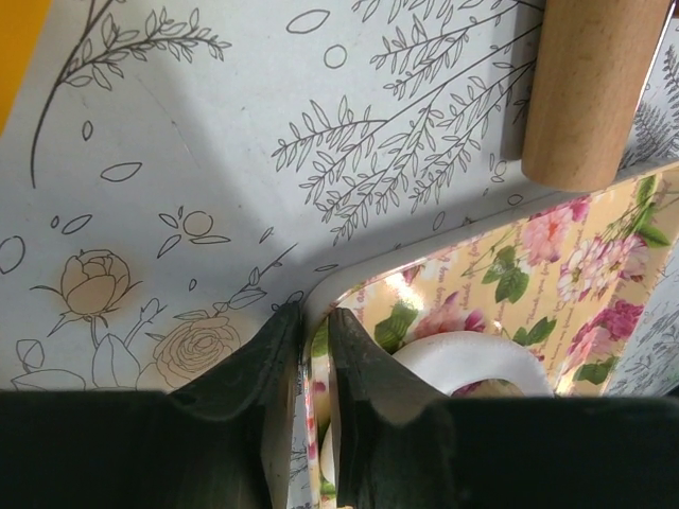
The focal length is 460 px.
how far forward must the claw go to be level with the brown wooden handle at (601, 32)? Approximately 4cm
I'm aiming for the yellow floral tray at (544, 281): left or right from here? Right
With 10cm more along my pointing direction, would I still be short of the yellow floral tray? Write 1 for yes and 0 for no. 0
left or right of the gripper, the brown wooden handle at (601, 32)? Right
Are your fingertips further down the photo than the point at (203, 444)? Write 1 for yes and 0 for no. 0
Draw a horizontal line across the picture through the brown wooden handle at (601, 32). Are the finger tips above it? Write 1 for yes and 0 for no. 0
